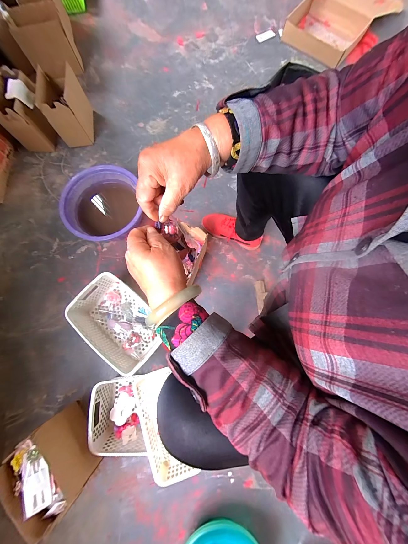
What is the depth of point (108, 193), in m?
0.70
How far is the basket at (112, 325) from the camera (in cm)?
66.9
